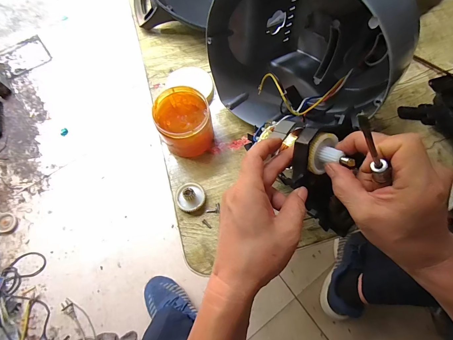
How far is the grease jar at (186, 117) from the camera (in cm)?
40.4
